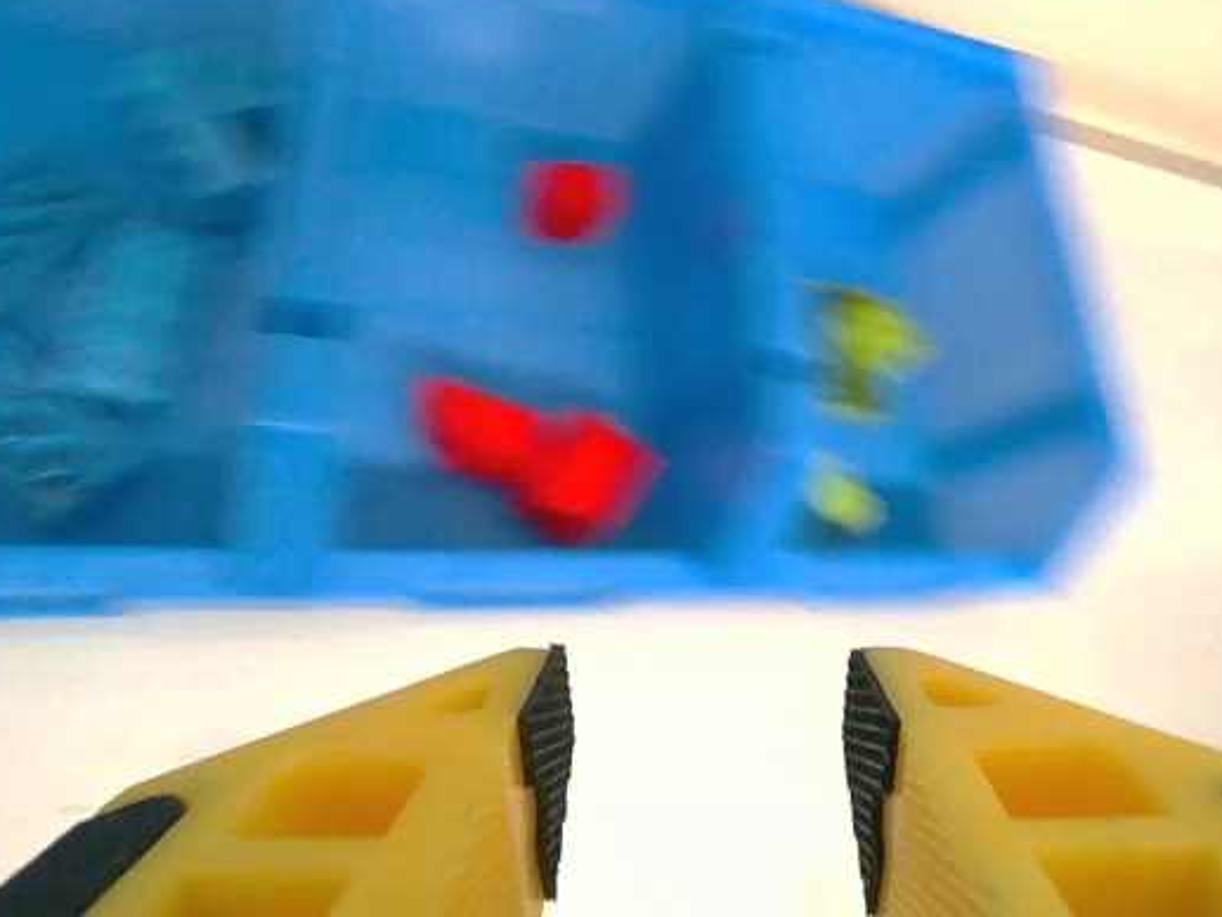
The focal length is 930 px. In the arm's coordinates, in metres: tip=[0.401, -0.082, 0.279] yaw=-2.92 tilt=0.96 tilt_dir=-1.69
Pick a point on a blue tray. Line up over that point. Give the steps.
Blue tray: at (828, 159)
Where the gripper would land: (366, 755)
Error right in the image ≈ 0.185 m
Error up in the image ≈ 0.280 m
Image right, in the arm's axes = (cos(yaw), sin(yaw)) = (cos(-2.92), sin(-2.92)) = (-0.976, -0.220)
Image up, in the arm's axes = (-sin(yaw), cos(yaw)) = (0.220, -0.976)
Move = error right · image right + error up · image up = 0.185 · (-0.976, -0.220) + 0.280 · (0.220, -0.976) = (-0.119, -0.314) m
Goal = tip + move = (0.401, -0.082) + (-0.119, -0.314) = (0.282, -0.396) m
Distance to move = √((-0.119)² + (-0.314)²) = 0.336 m
Lined up before moving (within 0.02 m)? 0.336 ≥ 0.02, so no
